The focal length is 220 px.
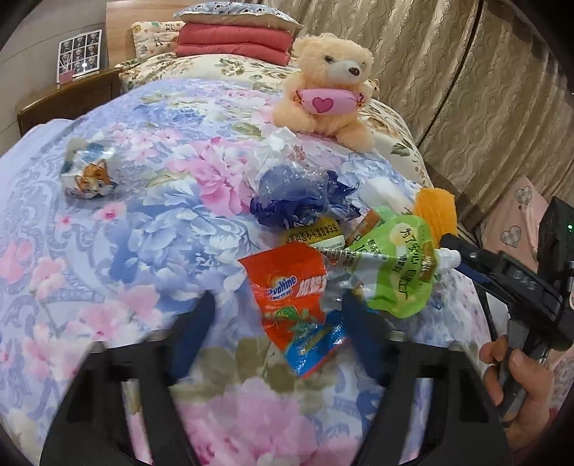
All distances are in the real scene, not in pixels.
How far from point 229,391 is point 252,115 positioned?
39.0 centimetres

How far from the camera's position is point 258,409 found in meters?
0.098

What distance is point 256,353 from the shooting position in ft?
0.398

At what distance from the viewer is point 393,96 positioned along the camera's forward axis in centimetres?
122.6

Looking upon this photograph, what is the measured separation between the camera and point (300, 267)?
0.393ft

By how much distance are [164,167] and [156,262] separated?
0.118m

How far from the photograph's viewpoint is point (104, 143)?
0.146 m

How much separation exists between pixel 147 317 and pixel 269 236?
114 mm

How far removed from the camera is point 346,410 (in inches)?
4.13

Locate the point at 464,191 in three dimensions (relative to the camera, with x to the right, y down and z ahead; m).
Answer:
(1.567, -0.368, 1.325)

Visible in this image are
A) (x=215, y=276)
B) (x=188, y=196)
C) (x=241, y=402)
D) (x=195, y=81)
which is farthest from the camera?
(x=195, y=81)

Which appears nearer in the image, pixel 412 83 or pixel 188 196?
pixel 188 196

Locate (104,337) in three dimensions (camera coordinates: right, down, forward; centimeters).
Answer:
(-10.7, 6.3, 9.6)

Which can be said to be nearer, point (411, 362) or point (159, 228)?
point (411, 362)

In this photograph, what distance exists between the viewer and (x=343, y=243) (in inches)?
6.33

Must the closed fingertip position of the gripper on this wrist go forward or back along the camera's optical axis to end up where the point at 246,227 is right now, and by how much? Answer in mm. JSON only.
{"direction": "forward", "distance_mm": 55}

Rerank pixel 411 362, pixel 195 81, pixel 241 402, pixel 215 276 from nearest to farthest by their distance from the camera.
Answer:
pixel 411 362 → pixel 241 402 → pixel 215 276 → pixel 195 81

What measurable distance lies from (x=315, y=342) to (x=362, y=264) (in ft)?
0.195

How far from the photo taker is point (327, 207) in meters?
0.163

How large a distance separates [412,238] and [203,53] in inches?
43.28

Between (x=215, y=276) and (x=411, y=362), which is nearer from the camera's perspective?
(x=411, y=362)

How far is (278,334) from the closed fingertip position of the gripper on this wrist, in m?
0.029

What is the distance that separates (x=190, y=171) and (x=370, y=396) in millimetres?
258

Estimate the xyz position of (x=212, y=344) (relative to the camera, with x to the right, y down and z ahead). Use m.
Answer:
(-0.038, 0.065, 0.118)

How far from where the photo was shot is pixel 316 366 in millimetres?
117

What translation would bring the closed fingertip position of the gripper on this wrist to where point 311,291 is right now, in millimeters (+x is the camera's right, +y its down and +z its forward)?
(19, -5, -16)

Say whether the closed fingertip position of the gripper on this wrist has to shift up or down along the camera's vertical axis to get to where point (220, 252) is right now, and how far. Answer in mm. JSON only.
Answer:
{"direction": "up", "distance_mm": 22}
